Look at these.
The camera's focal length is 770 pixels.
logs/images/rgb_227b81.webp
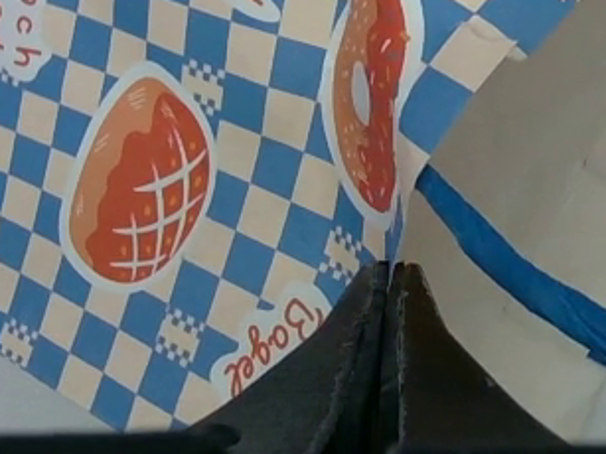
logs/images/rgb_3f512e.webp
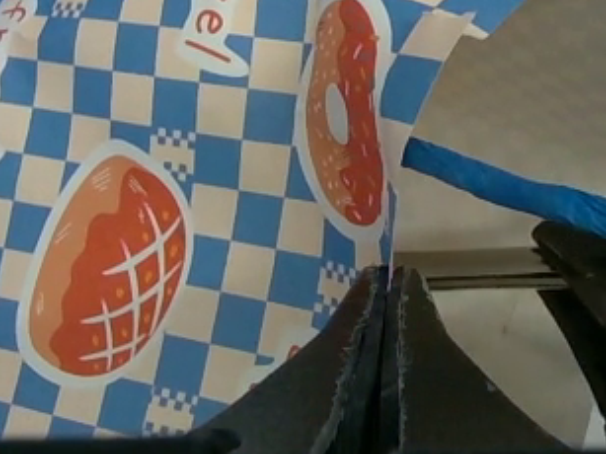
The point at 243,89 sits 7.4 inches from the camera.
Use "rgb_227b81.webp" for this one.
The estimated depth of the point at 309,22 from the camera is 6.7 inches.
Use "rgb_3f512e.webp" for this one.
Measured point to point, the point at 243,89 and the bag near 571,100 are 4.3 inches apart.
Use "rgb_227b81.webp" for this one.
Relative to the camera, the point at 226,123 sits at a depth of 7.3 inches.
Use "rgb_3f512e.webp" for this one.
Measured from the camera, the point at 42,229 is 8.3 inches away.
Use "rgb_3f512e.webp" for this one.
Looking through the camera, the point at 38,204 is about 8.4 inches away.
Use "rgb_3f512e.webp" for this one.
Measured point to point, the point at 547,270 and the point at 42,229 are 7.1 inches apart.
